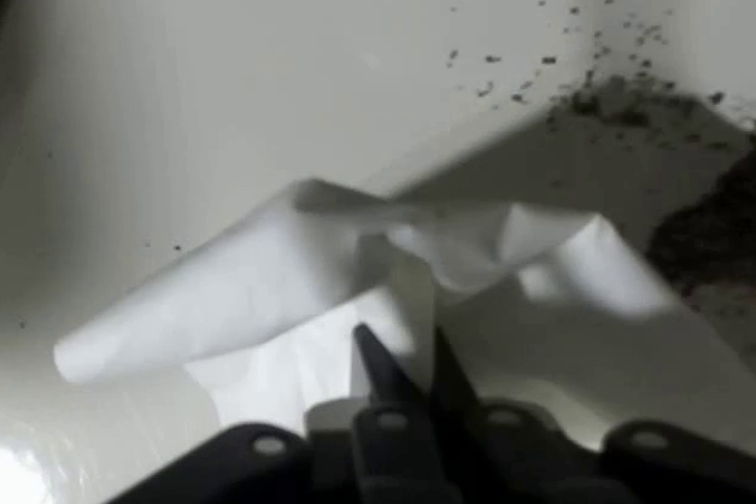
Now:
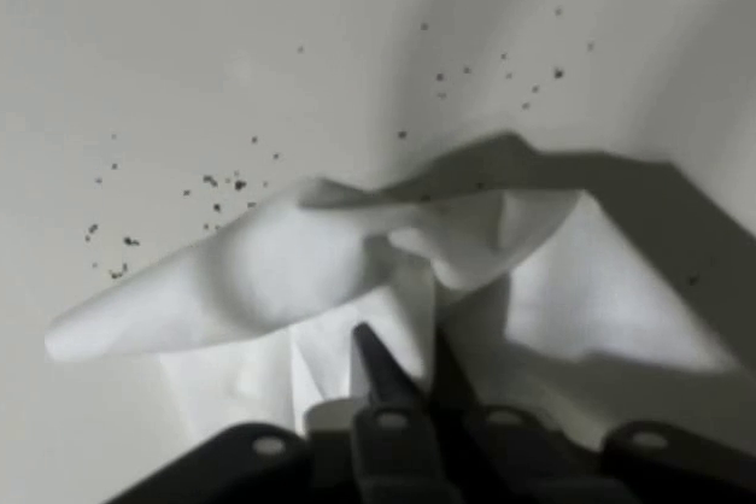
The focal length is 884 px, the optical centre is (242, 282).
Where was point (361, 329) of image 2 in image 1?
moved
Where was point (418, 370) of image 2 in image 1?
moved
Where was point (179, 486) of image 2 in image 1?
on the gripper
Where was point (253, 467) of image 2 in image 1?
on the gripper
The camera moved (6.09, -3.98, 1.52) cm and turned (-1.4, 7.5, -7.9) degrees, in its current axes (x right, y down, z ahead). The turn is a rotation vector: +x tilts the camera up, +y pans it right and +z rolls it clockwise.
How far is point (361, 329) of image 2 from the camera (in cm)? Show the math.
Same point in image 1: it moved, so can't triangulate
Estimated depth ≈ 16.2 cm
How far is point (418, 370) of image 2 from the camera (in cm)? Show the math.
Same point in image 1: it moved, so can't triangulate
Estimated depth ≈ 14.6 cm
